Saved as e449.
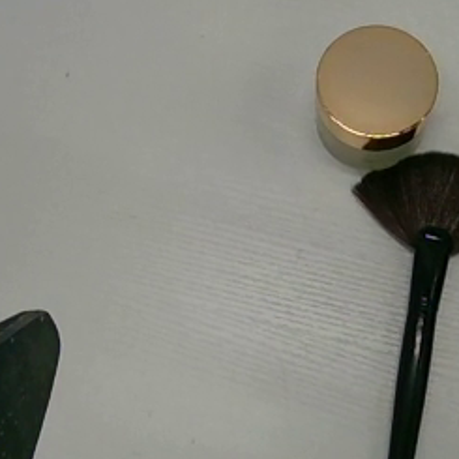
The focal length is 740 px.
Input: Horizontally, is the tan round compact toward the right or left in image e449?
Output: right
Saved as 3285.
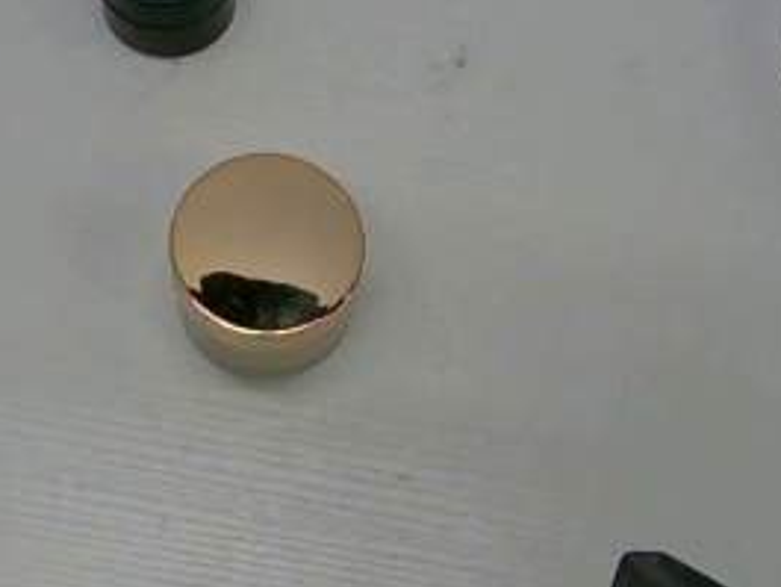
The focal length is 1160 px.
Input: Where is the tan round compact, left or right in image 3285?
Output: left
